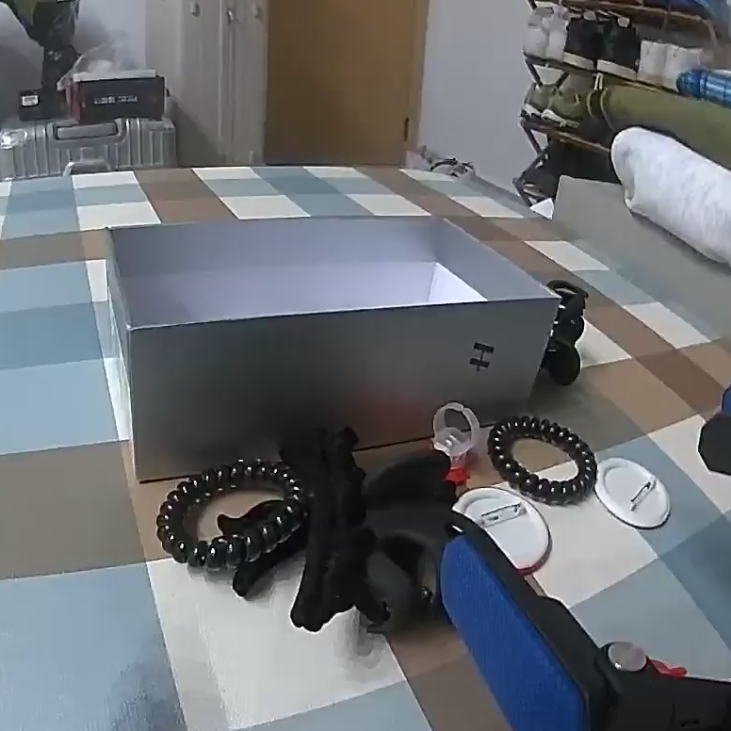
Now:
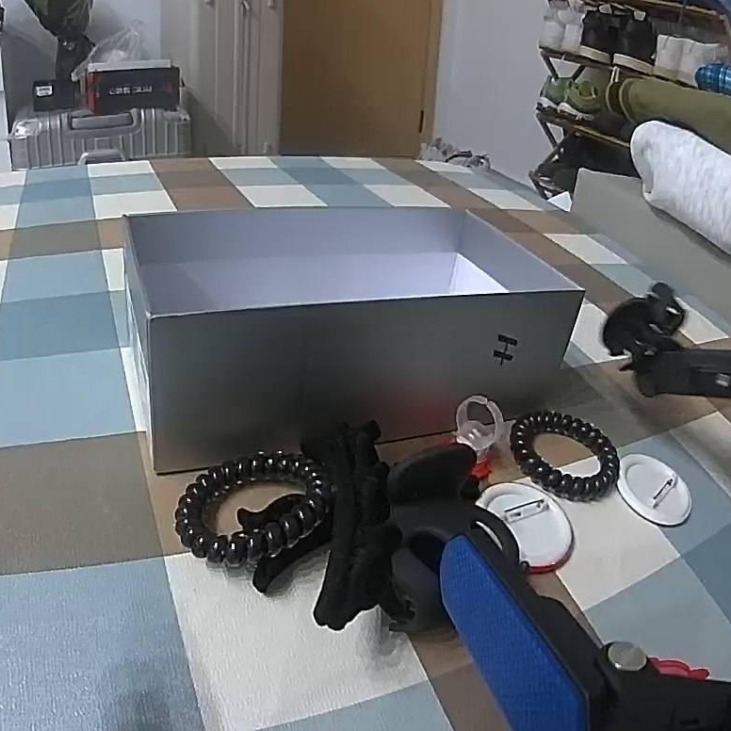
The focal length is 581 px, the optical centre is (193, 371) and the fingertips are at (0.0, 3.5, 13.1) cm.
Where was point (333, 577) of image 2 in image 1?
[309, 579]
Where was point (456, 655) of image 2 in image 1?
[433, 655]
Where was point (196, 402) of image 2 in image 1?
[177, 411]
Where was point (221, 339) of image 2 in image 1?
[202, 349]
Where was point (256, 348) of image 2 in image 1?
[236, 357]
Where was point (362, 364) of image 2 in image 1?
[339, 372]
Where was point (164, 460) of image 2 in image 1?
[146, 468]
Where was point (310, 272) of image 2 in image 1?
[291, 282]
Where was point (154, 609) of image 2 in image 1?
[138, 612]
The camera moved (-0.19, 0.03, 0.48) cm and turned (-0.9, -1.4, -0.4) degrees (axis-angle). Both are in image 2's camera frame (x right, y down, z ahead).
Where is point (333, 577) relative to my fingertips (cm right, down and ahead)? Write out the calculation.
Match in image 1: (309, 579)
Lens distortion: too large to triangulate
Estimated depth ≈ 13.6 cm
Right of the camera ≈ 3.5 cm
Down from the camera ≈ 5.1 cm
From the fingertips = (right, down, depth) - fingertips = (3.5, 5.1, 13.6) - (0.0, 3.5, 13.1) = (3.5, 1.6, 0.5) cm
Is that point where the fingertips would close? maybe
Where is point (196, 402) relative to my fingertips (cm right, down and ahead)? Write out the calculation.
Match in image 1: (177, 411)
Lens distortion: small
With the camera's turn undone = (177, 411) rotated by (0.9, 1.4, 0.4) degrees = (191, 402)
Shift in x = 191 - 196 = -5 px, too small to triangulate
Estimated depth ≈ 19.0 cm
Right of the camera = (x - centre x) × depth / focal length = (196 - 193) × 19.0 / 581 = 0.1 cm
Down from the camera = (y - centre y) × depth / focal length = (402 - 371) × 19.0 / 581 = 1.0 cm
From the fingertips = (right, down, depth) - fingertips = (0.1, 1.0, 19.0) - (0.0, 3.5, 13.1) = (0.1, -2.5, 5.9) cm
Is that point where the fingertips would close? no
